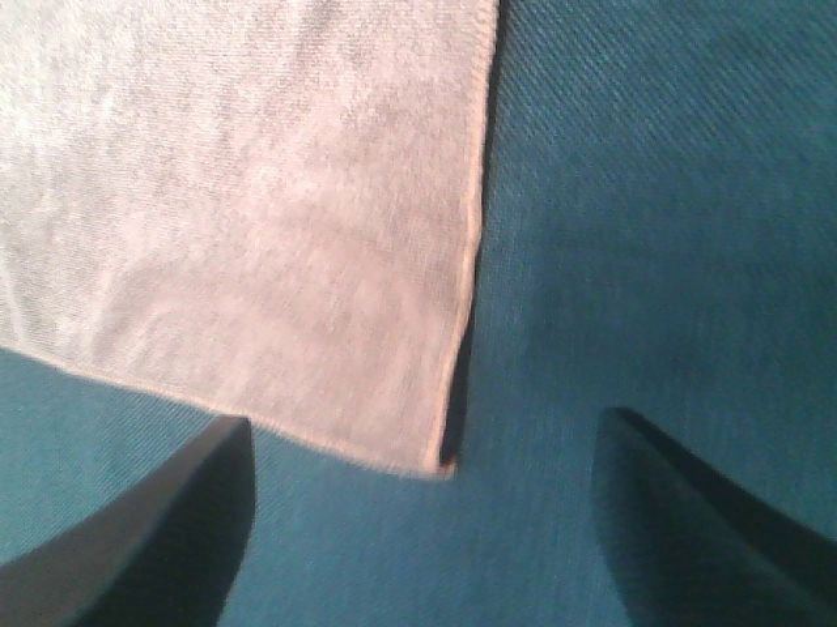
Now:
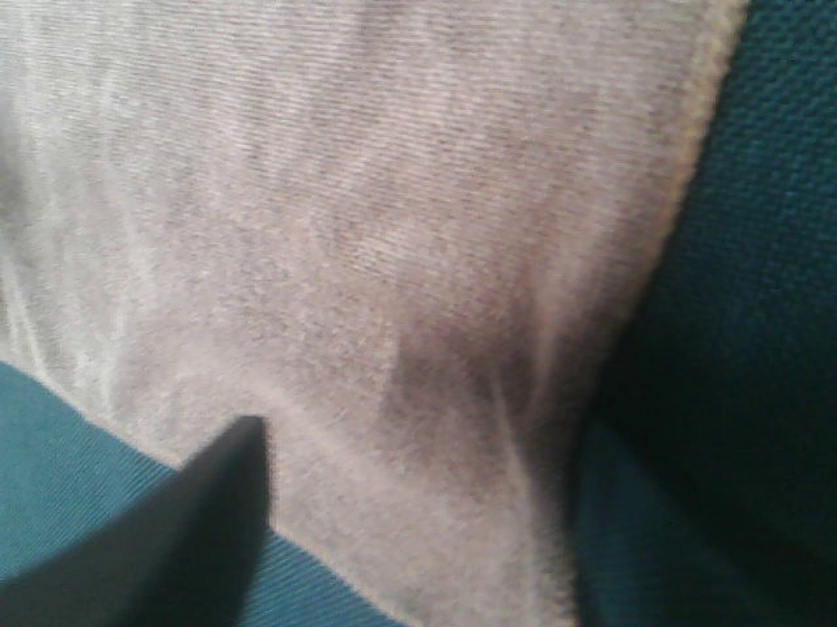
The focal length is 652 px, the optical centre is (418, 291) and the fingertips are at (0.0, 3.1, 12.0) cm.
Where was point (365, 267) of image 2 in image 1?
[299, 200]
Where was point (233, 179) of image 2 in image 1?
[207, 157]
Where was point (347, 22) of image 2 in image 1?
[288, 50]
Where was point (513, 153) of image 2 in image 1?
[391, 117]
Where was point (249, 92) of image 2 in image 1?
[220, 98]
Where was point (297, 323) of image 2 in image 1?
[254, 247]
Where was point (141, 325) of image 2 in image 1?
[127, 275]
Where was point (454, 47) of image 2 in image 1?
[354, 62]
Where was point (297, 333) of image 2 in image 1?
[254, 253]
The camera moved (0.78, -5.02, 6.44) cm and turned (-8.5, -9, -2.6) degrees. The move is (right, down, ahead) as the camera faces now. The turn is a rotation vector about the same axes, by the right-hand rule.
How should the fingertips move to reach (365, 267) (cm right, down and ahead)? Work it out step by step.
In image 1: (299, 200)
Lens distortion: small
With the camera's turn undone = (299, 200) rotated by (8.5, 9, 2.6) degrees = (407, 98)
Parallax in y = 98 - 267 = -169 px
Pixels from centre = 98 - 291 = -193 px
Depth = (focal length * move down - pixels from centre * move ahead) / parallax = (652 * (-5.02) - (-193) * 6.44) / (-169) = (-3273.04 - (-1242.92)) / (-169) = -2030.12 / (-169) = 12.0 cm
Right of the camera = (x - centre x) * depth / focal length = (365 - 418) * 12.0 / 652 = -1.0 cm
Down from the camera = (y - centre y) * depth / focal length = (267 - 291) * 12.0 / 652 = -0.4 cm
From the fingertips = (right, down, depth) - fingertips = (-1.0, -0.4, 12.0) - (0.0, 3.1, 12.0) = (-1.0, -3.5, 0.0) cm
Would closing now pinch that exact spot? no
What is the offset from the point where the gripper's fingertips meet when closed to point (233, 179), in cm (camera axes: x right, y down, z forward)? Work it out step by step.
In image 1: (207, 157)
Lens distortion: small
With the camera's turn undone = (207, 157) rotated by (8.5, 9, 2.6) degrees = (318, 52)
Parallax in y = 52 - 179 = -127 px
Pixels from centre = 52 - 291 = -239 px
Depth = (focal length * move down - pixels from centre * move ahead) / parallax = (652 * (-5.02) - (-239) * 6.44) / (-127) = (-3273.04 - (-1539.16)) / (-127) = -1733.88 / (-127) = 13.7 cm
Right of the camera = (x - centre x) * depth / focal length = (233 - 418) * 13.7 / 652 = -3.9 cm
Down from the camera = (y - centre y) * depth / focal length = (179 - 291) * 13.7 / 652 = -2.4 cm
From the fingertips = (right, down, depth) - fingertips = (-3.9, -2.4, 13.7) - (0.0, 3.1, 12.0) = (-3.9, -5.5, 1.7) cm
Would closing now pinch that exact spot? no
